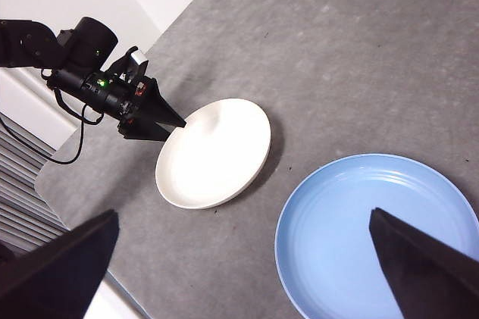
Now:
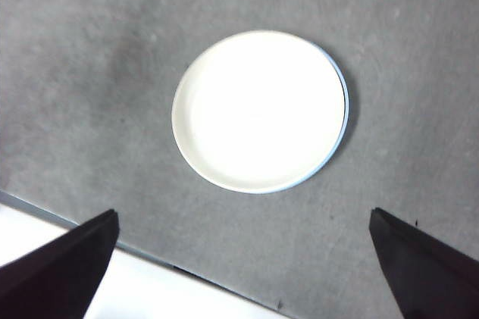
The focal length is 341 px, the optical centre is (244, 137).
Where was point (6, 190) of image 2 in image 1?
hidden
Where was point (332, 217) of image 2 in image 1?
out of view
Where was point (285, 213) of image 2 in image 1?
out of view
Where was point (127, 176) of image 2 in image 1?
[204, 273]
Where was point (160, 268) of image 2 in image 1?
out of view
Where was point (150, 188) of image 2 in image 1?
[223, 294]
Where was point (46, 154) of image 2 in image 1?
[139, 227]
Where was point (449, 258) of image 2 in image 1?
on the gripper
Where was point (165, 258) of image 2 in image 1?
out of view
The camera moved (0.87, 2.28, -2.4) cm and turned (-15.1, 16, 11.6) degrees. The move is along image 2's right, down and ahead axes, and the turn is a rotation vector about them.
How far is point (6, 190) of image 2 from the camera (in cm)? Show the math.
In image 1: hidden, so can't triangulate
Estimated depth ≈ 51.6 cm
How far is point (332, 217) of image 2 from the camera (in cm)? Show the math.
In image 1: out of view, so can't triangulate
Estimated depth ≈ 37.0 cm
